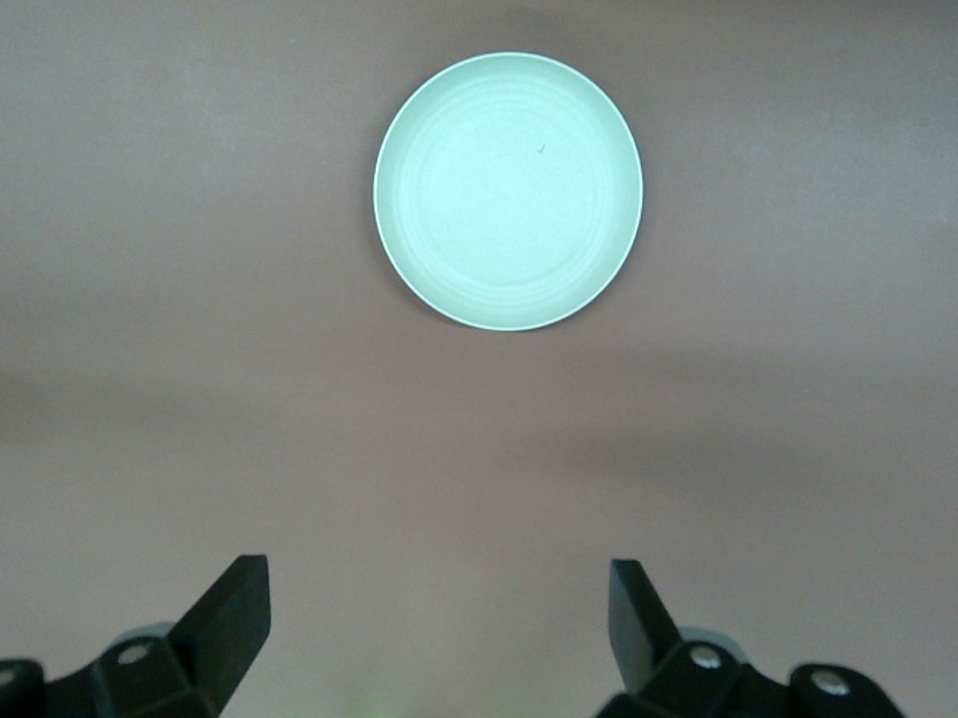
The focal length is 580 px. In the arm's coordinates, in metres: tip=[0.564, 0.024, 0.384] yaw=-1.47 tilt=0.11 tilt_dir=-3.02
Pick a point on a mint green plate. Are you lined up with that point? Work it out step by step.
Mint green plate: at (506, 193)
Where the gripper would land: (465, 333)
Offset right in the image ≈ 0.039 m
Offset up in the image ≈ 0.125 m
Image right, in the arm's axes = (cos(yaw), sin(yaw)) = (cos(-1.47), sin(-1.47)) = (0.101, -0.995)
Image up, in the arm's axes = (-sin(yaw), cos(yaw)) = (0.995, 0.101)
Move = offset right * image right + offset up * image up = 0.039 * (0.101, -0.995) + 0.125 * (0.995, 0.101) = (0.128, -0.026) m
Target = tip + move = (0.564, 0.024) + (0.128, -0.026) = (0.692, -0.002) m
Distance to move = sqrt(0.128^2 + (-0.026)^2) = 0.131 m
Lined up (within 0.02 m)? 0.131 >= 0.02, so no
